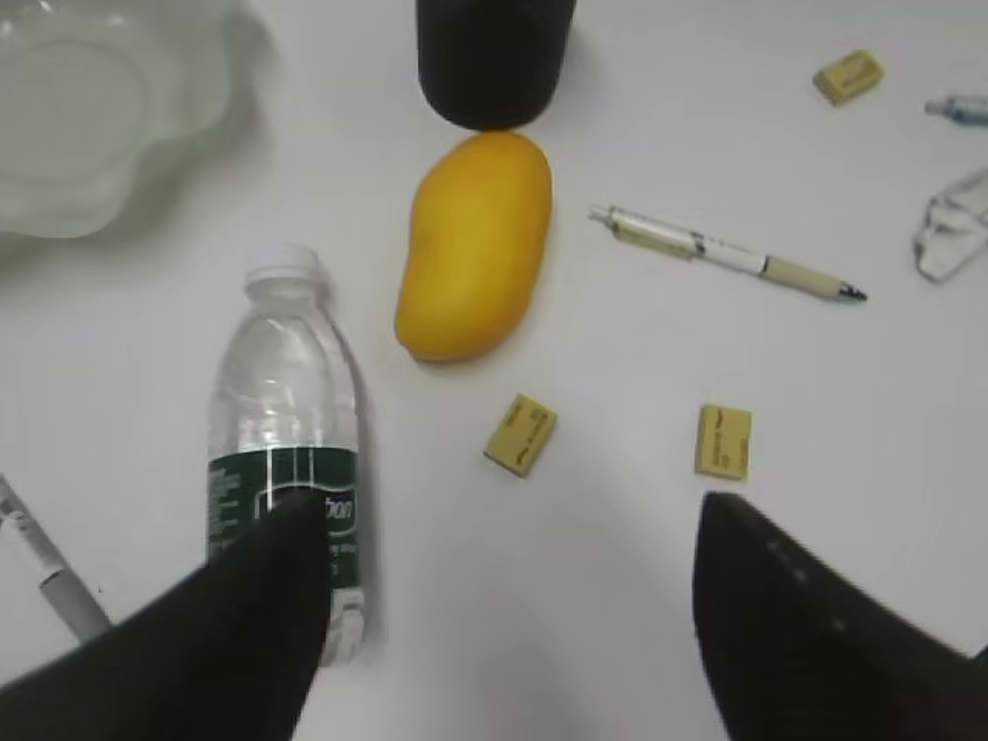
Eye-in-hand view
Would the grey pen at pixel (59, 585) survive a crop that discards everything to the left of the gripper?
no

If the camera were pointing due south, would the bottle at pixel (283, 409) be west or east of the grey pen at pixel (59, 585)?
west

